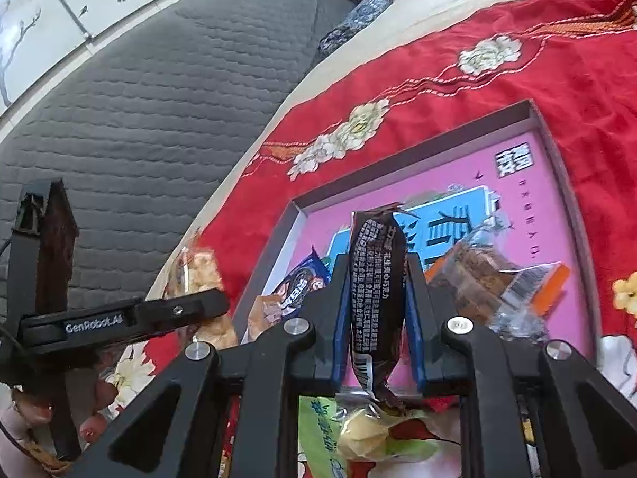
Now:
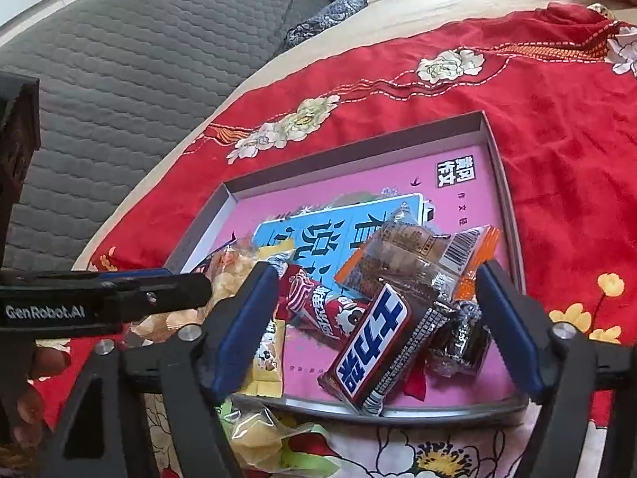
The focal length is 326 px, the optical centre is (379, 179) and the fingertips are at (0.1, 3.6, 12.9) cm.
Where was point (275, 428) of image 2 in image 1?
[379, 420]
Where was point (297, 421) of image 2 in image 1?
[399, 410]
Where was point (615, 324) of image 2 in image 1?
out of view
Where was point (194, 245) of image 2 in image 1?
[273, 263]
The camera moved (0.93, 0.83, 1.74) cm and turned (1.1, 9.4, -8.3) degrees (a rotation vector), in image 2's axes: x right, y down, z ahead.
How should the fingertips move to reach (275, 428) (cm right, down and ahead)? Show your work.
Same point in image 1: (379, 420)
Lens distortion: too large to triangulate
Depth ≈ 11.3 cm
Right of the camera ≈ -4.9 cm
Down from the camera ≈ 11.6 cm
Offset = (right, down, depth) - fingertips = (-4.9, 11.6, 11.3) - (0.1, 3.6, 12.9) = (-5.0, 8.0, -1.6) cm
Between the fingers? no
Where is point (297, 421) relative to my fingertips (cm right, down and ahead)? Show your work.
Same point in image 1: (399, 410)
Lens distortion: too large to triangulate
Depth ≈ 13.5 cm
Right of the camera ≈ -4.4 cm
Down from the camera ≈ 13.0 cm
Offset = (right, down, depth) - fingertips = (-4.4, 13.0, 13.5) - (0.1, 3.6, 12.9) = (-4.5, 9.4, 0.6) cm
Between the fingers? no
